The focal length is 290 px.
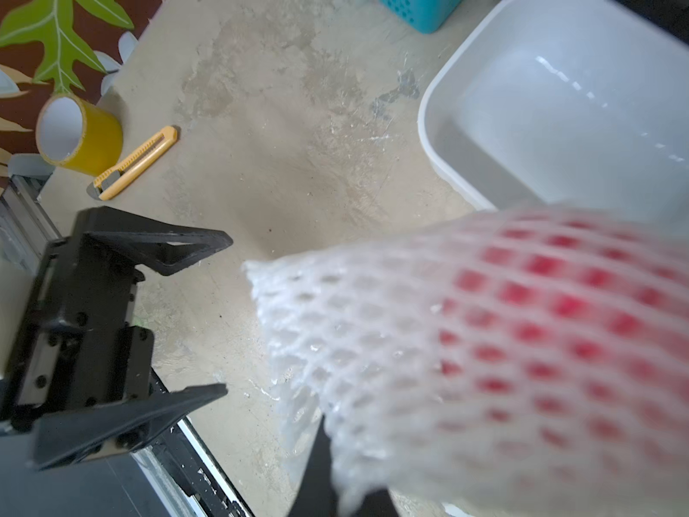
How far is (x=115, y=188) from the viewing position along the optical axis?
0.392 meters

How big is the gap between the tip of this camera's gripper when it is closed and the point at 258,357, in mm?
278

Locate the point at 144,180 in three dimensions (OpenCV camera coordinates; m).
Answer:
(-0.277, -0.100, 0.396)

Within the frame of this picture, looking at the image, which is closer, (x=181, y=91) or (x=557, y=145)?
(x=557, y=145)

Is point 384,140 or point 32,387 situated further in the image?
point 384,140

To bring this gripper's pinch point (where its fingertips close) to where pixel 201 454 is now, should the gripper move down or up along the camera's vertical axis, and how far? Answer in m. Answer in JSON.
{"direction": "down", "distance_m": 0.178}

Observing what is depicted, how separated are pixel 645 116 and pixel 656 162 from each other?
4.0cm

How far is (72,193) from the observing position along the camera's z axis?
42.7cm

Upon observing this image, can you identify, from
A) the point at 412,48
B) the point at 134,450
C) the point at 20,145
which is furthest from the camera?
the point at 20,145

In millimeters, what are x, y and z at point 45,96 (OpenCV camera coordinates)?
(-443, -223, 420)

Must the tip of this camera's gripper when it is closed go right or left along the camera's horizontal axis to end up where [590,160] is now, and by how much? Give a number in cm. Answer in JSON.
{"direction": "right", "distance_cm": 23.0}

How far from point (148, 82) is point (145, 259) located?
33.2cm

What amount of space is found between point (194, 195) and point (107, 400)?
0.861 feet

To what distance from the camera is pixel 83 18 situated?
39.7cm

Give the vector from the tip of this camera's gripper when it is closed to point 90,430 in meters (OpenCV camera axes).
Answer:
(-0.118, 0.025, 0.038)

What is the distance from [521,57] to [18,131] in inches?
26.47

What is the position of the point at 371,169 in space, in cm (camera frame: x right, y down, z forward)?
(3.0, -9.2, 32.4)

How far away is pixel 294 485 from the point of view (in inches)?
13.05

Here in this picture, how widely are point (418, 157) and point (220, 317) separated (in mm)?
293

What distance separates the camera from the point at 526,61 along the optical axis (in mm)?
286

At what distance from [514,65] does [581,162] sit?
0.109 m

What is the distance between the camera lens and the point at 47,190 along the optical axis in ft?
1.440

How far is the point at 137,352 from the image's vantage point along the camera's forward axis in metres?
0.192

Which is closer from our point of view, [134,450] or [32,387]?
[32,387]

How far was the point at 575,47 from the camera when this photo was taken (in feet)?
0.837

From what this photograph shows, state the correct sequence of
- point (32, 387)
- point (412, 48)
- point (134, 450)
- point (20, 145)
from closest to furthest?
point (32, 387) → point (134, 450) → point (412, 48) → point (20, 145)

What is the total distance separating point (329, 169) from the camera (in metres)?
0.335
